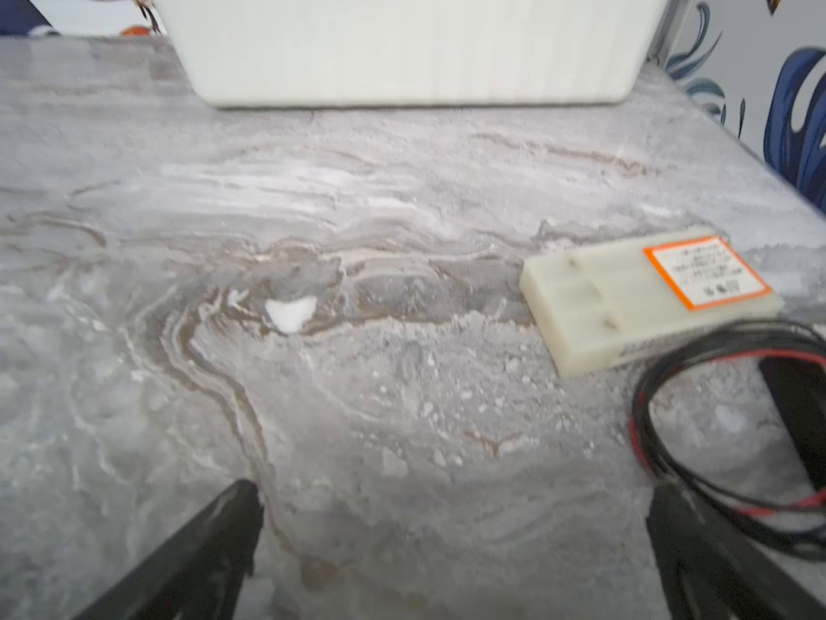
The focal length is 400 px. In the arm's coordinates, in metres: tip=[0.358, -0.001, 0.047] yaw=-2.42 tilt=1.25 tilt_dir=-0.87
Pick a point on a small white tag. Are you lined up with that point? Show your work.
Small white tag: pixel (704, 271)
Spot straight below the gripper: (453, 547)
Error right in the image ≈ 0.107 m
Error up in the image ≈ 0.095 m
Image right, in the arm's axes = (cos(yaw), sin(yaw)) = (cos(-2.42), sin(-2.42)) = (-0.751, -0.661)
Image up, in the arm's axes = (-sin(yaw), cos(yaw)) = (0.661, -0.751)
Move = error right × image right + error up × image up = 0.107 × (-0.751, -0.661) + 0.095 × (0.661, -0.751) = (-0.018, -0.142) m
Target = tip + move = (0.358, -0.001) + (-0.018, -0.142) = (0.340, -0.143) m
Length of the move = √((-0.018)² + (-0.142)²) = 0.143 m
Lined up (within 0.02 m)? 0.143 ≥ 0.02, so no
